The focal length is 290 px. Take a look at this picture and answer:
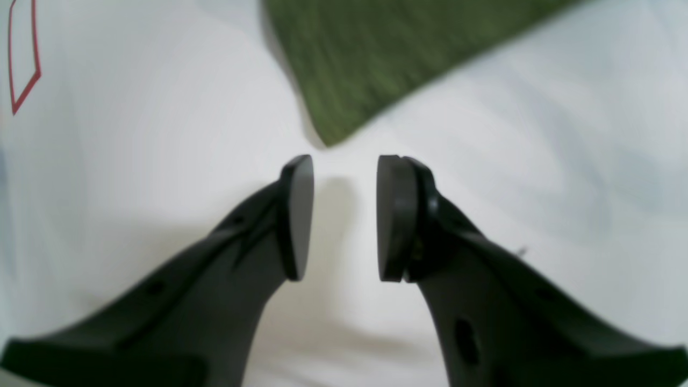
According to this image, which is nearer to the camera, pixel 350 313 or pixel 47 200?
pixel 350 313

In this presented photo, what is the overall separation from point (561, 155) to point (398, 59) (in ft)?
0.249

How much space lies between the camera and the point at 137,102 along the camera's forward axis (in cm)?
21.1

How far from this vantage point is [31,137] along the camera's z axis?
290mm

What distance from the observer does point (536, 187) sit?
11.4cm

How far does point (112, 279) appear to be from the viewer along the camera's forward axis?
0.258m

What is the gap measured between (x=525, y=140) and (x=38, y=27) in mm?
401

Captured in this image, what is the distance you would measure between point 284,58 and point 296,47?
0.036 feet

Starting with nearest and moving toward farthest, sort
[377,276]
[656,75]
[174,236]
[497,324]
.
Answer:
[497,324] < [656,75] < [377,276] < [174,236]

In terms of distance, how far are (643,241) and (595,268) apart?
0.018m

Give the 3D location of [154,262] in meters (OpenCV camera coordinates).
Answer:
(-0.155, 0.052, 0.230)

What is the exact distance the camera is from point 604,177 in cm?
10.4

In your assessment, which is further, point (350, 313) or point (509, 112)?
point (350, 313)

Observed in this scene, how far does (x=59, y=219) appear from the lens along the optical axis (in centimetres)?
28.4

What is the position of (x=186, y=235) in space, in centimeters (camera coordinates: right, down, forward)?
(-11.8, 2.8, 21.1)

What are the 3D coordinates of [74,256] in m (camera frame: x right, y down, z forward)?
(-0.267, 0.058, 0.279)

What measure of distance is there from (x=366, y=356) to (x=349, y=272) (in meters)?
0.048

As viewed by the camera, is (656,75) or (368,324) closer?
(656,75)

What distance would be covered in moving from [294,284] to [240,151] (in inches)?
3.43

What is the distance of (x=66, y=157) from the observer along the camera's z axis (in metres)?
0.264

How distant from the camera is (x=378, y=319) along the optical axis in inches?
6.03

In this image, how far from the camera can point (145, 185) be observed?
22.1cm

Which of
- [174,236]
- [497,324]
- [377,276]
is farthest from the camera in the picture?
[174,236]
